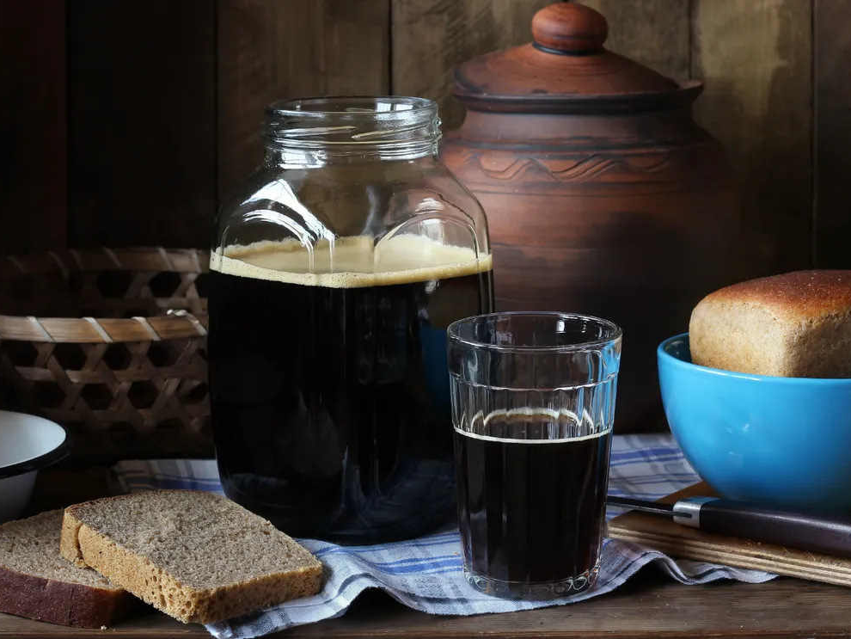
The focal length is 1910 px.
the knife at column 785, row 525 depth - 0.899 metres
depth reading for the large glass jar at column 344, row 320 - 0.925 metres
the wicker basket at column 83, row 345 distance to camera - 1.040 metres
